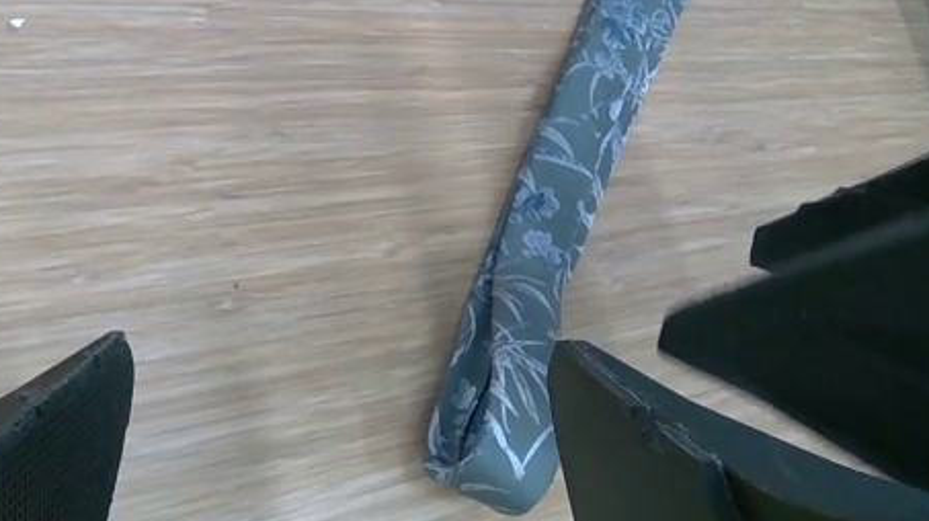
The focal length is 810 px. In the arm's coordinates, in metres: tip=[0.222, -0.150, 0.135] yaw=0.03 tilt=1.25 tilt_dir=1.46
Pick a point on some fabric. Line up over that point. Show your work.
Fabric: pixel (493, 452)
Where the gripper would land: (193, 441)
Gap right in the image ≈ 0.087 m
Gap up in the image ≈ -0.003 m
Image right, in the arm's axes = (cos(yaw), sin(yaw)) = (cos(0.03), sin(0.03)) = (1.000, 0.030)
Image up, in the arm's axes = (-sin(yaw), cos(yaw)) = (-0.030, 1.000)
Move = gap right × image right + gap up × image up = 0.087 × (1.000, 0.030) + (-0.003) × (-0.030, 1.000) = (0.087, 0.000) m
Target = tip + move = (0.222, -0.150) + (0.087, 0.000) = (0.309, -0.150) m
Length of the move = √(0.087² + 0.000²) = 0.087 m
Already lined up (within 0.02 m)? 0.087 ≥ 0.02, so no
